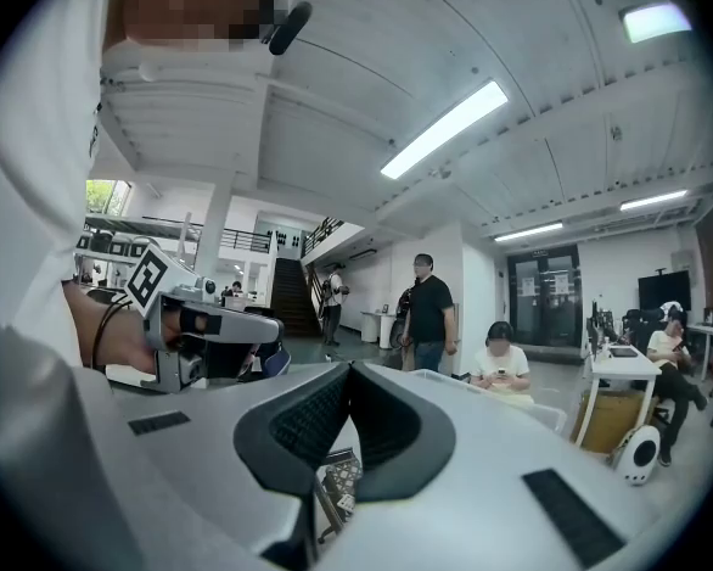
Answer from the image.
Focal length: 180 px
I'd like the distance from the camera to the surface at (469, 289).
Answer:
9.7 ft
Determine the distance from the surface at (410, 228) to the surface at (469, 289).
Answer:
5.4 ft
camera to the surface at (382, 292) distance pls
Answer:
15.4 ft
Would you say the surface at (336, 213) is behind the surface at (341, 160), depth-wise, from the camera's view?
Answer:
yes
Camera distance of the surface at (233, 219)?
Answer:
22.0 ft
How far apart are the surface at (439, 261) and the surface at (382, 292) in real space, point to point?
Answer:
5.8 ft
